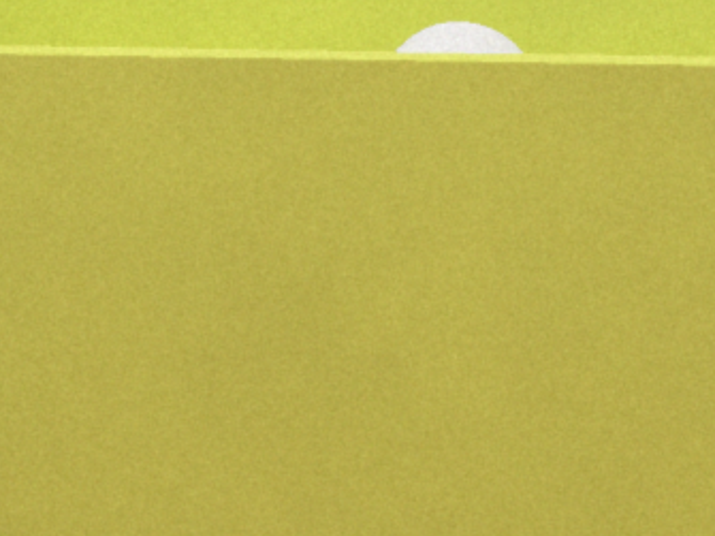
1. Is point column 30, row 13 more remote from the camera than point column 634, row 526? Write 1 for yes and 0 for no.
1
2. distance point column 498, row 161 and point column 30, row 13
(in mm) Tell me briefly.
Straight line: 364 mm.
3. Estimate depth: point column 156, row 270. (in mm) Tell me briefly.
Roughly 296 mm.
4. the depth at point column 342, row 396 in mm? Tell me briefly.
I'd say 300 mm.
